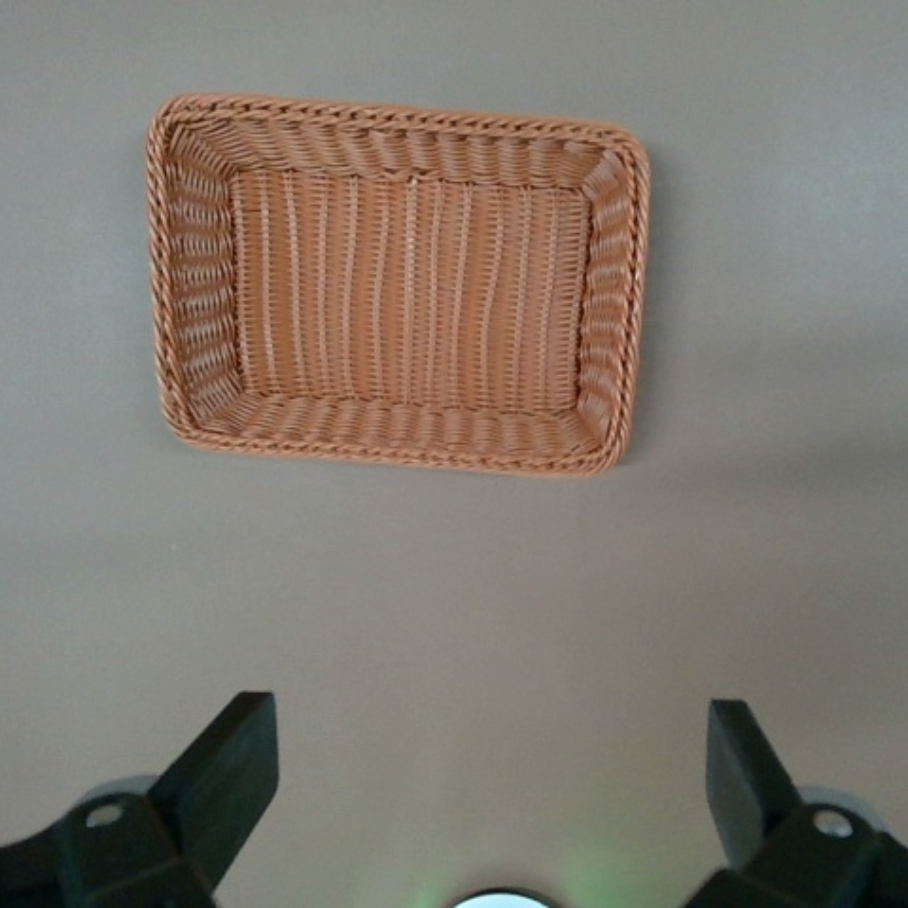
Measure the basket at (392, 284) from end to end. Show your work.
True size ~ 34.7 cm
Edges: (152, 266), (640, 304)
Size in pixels = sqrt((640 - 152)**2 + (304 - 266)**2) = 489 px
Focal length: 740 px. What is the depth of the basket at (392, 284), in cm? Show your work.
Depth = focal length * true size / size in pixels = 740 * 34.7 / 489 = 52.5 cm
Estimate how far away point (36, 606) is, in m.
0.631
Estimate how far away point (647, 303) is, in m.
0.572
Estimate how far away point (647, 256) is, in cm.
56.5
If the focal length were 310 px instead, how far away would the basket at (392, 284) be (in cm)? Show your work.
Depth = focal length * true size / size in pixels = 310 * 34.7 / 489 = 22.0 cm
